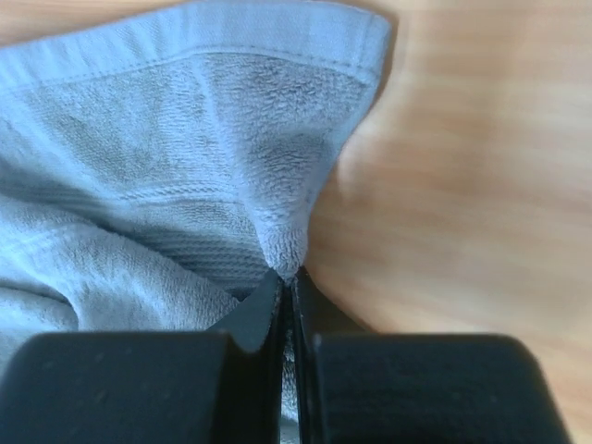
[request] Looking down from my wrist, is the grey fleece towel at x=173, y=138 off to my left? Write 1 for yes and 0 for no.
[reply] 1
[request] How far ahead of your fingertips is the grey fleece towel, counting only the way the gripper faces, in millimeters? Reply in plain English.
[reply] Counting only the direction the gripper points, the grey fleece towel is ahead of the jaw tips by 36 millimetres.
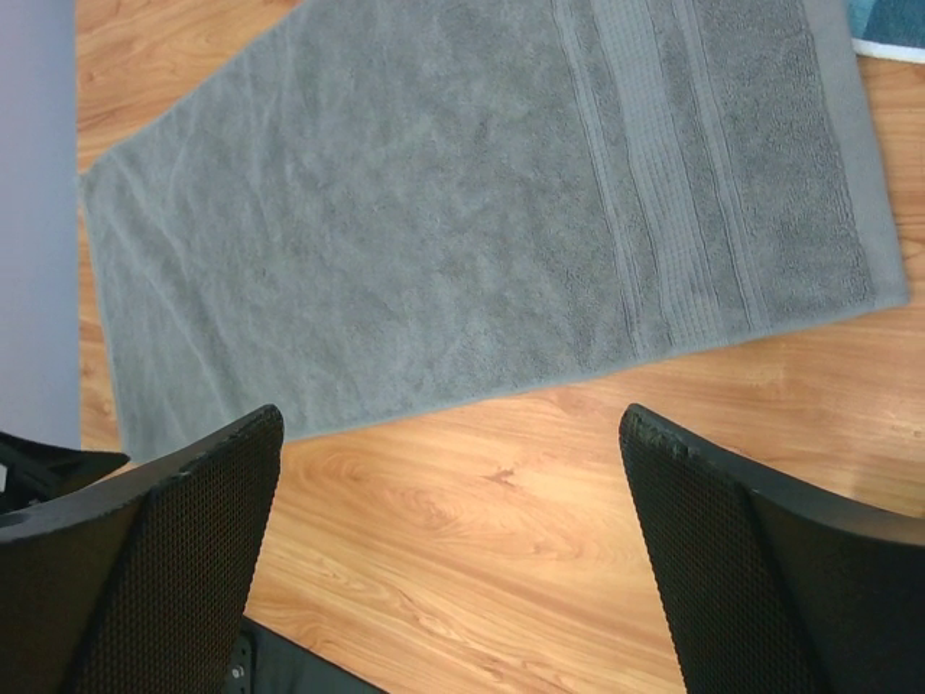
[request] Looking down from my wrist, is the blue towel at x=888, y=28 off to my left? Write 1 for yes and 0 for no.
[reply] 0
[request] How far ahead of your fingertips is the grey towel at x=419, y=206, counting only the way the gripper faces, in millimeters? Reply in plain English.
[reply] Counting only the direction the gripper points, the grey towel at x=419, y=206 is ahead of the jaw tips by 261 millimetres.
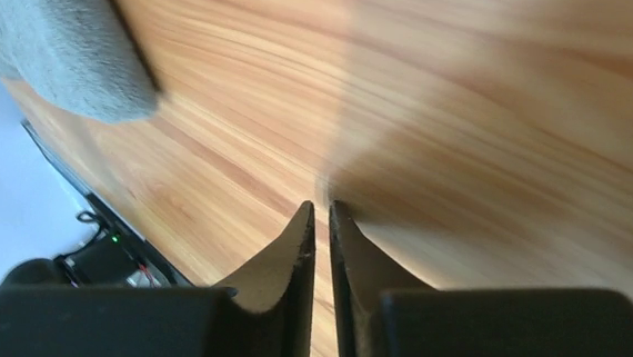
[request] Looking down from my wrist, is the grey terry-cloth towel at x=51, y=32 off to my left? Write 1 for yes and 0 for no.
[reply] 1
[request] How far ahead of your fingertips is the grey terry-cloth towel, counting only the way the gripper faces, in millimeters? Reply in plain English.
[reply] Counting only the direction the gripper points, the grey terry-cloth towel is ahead of the jaw tips by 71 millimetres.
